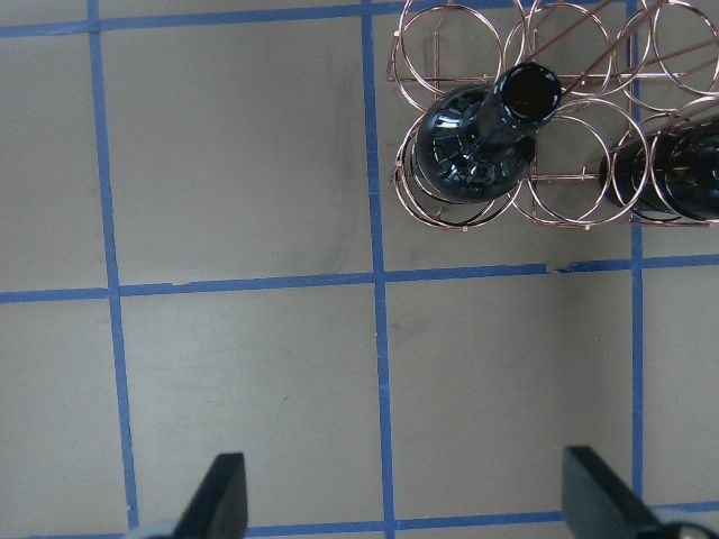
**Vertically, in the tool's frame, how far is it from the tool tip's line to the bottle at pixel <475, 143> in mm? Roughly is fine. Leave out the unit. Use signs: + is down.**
-115

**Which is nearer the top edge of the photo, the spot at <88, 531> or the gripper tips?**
the gripper tips

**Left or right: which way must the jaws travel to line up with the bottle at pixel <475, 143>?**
right

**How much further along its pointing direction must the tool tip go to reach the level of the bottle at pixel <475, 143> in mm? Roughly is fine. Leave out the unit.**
128

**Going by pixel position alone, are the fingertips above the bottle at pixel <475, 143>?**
no

